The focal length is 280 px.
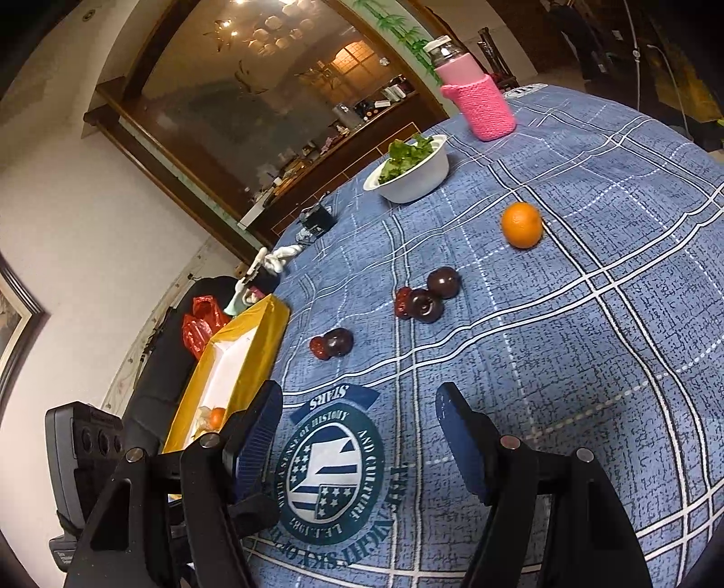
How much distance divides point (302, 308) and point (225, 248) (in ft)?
5.859

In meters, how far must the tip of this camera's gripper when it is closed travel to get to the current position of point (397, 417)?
0.068

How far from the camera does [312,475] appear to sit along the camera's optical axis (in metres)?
0.192

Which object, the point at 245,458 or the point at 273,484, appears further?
the point at 273,484

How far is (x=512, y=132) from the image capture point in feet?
1.030

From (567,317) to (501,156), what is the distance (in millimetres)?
272

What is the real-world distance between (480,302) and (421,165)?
0.214 meters

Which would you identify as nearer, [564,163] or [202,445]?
[202,445]

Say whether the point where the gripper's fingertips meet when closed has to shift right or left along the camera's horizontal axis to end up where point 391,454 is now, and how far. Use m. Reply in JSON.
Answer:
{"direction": "right", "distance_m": 0.021}

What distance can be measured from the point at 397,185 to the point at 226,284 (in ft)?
4.863

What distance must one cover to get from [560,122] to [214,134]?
1.726 m

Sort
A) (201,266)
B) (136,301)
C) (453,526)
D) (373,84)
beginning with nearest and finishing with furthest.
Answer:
(453,526) → (373,84) → (136,301) → (201,266)

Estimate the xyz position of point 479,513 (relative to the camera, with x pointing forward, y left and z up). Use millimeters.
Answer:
(102, -61, -101)

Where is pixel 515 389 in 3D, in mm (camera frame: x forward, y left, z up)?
(133, -88, -43)

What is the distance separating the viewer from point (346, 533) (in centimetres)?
14.0

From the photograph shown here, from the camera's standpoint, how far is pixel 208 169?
1.370 meters

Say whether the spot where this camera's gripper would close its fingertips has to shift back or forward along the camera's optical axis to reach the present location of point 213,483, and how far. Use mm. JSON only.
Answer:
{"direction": "back", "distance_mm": 74}

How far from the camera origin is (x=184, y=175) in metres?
1.388

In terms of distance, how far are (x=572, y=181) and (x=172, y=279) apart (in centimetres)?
191.2

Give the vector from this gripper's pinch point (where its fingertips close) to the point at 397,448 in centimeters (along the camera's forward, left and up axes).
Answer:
(3.4, -2.5, -5.2)

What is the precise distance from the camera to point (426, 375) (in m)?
0.185

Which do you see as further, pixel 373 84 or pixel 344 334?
pixel 373 84

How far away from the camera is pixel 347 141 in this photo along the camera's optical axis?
1074mm

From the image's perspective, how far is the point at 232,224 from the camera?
5.517ft

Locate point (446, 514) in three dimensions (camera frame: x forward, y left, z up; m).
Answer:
(0.113, -0.047, -0.108)

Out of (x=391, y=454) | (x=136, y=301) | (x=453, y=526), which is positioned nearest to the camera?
(x=453, y=526)

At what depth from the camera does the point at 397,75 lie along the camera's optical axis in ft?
3.058
